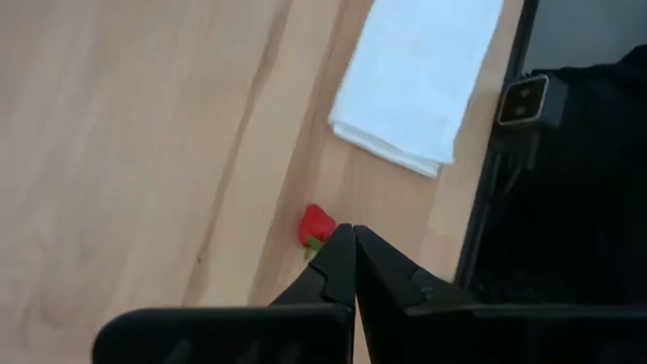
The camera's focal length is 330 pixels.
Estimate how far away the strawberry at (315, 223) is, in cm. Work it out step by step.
Real span ≈ 3.1 cm
Edges: (301, 244), (325, 211)
Apparent span = √((325 - 301)² + (244 - 211)²) = 41 px
Distance = focal length × real span / apparent span = 330 × 3.1 / 41 = 25.0 cm
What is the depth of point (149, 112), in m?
0.238
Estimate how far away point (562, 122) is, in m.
0.311
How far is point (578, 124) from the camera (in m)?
0.318
